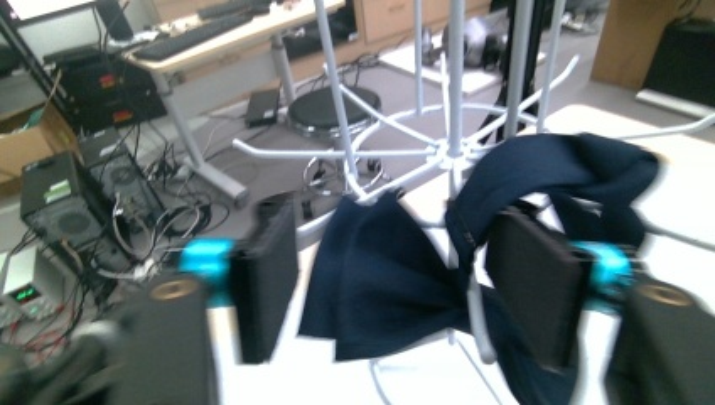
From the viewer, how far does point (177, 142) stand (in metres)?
2.03

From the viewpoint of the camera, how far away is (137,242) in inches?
57.39

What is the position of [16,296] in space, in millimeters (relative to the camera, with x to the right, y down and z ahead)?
(-1093, 299, 1164)

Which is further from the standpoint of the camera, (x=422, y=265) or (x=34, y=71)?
(x=34, y=71)

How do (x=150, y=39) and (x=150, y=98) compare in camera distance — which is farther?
(x=150, y=98)

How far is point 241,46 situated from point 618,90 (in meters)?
1.90

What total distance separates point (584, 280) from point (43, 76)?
2852 mm

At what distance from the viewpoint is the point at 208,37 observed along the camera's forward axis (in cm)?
122.6

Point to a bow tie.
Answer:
[380, 279]

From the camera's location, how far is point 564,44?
8.071 feet

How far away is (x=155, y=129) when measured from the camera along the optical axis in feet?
7.58

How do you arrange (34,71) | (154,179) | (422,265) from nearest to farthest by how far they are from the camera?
(422,265) < (154,179) < (34,71)

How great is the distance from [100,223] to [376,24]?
224.1cm

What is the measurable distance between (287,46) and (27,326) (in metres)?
1.99

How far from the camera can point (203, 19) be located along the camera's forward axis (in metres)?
1.44

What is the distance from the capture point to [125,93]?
2.28 m

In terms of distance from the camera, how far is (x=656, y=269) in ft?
1.11

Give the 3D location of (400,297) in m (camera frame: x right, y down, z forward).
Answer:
(0.014, 0.030, 0.117)
